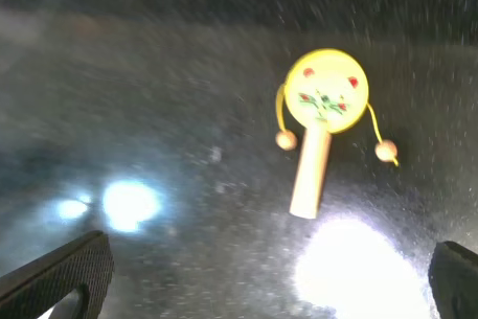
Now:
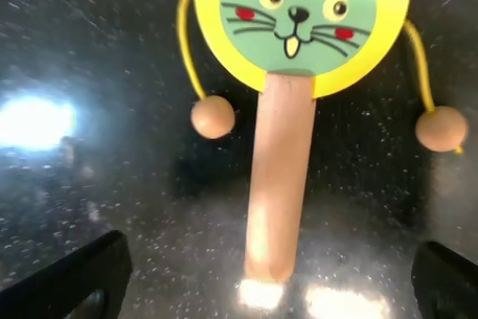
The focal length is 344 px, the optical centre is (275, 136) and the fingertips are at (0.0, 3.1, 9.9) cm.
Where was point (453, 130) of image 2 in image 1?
[391, 149]
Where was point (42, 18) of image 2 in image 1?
[222, 96]
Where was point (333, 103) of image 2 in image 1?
[339, 139]
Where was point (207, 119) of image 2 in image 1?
[284, 139]
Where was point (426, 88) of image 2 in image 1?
[377, 132]
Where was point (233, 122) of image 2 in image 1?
[295, 144]
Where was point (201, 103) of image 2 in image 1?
[282, 132]
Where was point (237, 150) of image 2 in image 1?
[295, 159]
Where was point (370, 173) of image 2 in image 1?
[357, 174]
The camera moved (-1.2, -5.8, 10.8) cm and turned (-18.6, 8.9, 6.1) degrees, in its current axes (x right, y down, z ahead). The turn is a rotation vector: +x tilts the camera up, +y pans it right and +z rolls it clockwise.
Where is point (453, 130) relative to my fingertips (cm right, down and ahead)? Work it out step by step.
In image 1: (391, 149)
Lens distortion: small
Without the rotation = (391, 149) rotated by (18.6, -8.9, -6.1) degrees = (332, 26)
Shift in x = 332 - 453 = -121 px
Pixels from centre = 332 - 275 = 57 px
Depth = (focal length × move right - pixels from centre × move ahead) / shift = (344 × (-1.2) - 57 × 10.8) / (-121) = (-412.8 - 615.6) / (-121) = -1028.4 / (-121) = 8.5 cm
Right of the camera = (x - centre x) × depth / focal length = (453 - 275) × 8.5 / 344 = 4.4 cm
Down from the camera = (y - centre y) × depth / focal length = (130 - 136) × 8.5 / 344 = -0.1 cm
Offset = (right, down, depth) - fingertips = (4.4, -0.1, 8.5) - (0.0, 3.1, 9.9) = (4.4, -3.2, -1.4) cm
Would closing now pinch that exact spot? no
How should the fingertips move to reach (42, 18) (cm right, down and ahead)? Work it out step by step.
In image 1: (222, 96)
Lens distortion: small
Without the rotation = (222, 96) rotated by (18.6, -8.9, -6.1) degrees = (146, -20)
Shift in x = 146 - 42 = 104 px
Pixels from centre = 146 - 275 = -129 px
Depth = (focal length × move right - pixels from centre × move ahead) / shift = (344 × (-1.2) - (-129) × 10.8) / 104 = (-412.8 - (-1393.2)) / 104 = 980.4 / 104 = 9.4 cm
Right of the camera = (x - centre x) × depth / focal length = (42 - 275) × 9.4 / 344 = -6.4 cm
Down from the camera = (y - centre y) × depth / focal length = (18 - 136) × 9.4 / 344 = -3.2 cm
Offset = (right, down, depth) - fingertips = (-6.4, -3.2, 9.4) - (0.0, 3.1, 9.9) = (-6.4, -6.3, -0.5) cm
Would closing now pinch that exact spot? no
